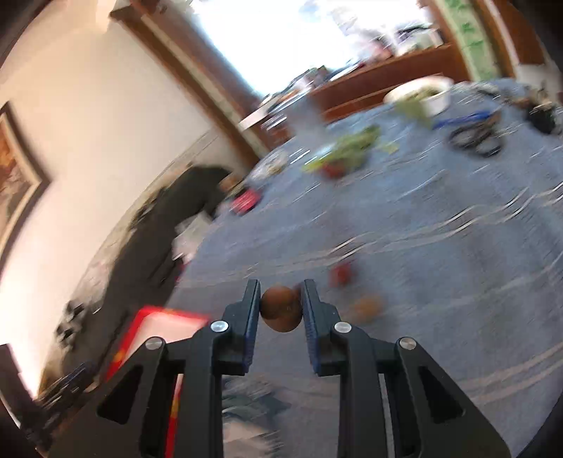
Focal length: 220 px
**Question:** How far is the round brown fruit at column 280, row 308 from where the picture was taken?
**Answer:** Approximately 11.0 centimetres.

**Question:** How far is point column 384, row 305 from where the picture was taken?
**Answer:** Approximately 16.5 centimetres.

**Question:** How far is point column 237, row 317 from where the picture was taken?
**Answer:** Approximately 8.8 centimetres.

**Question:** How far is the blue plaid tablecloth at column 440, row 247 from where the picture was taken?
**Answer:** Approximately 16.2 centimetres.

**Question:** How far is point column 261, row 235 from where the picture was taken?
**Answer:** Approximately 37.5 centimetres.

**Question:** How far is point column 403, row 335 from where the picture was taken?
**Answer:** Approximately 13.6 centimetres.

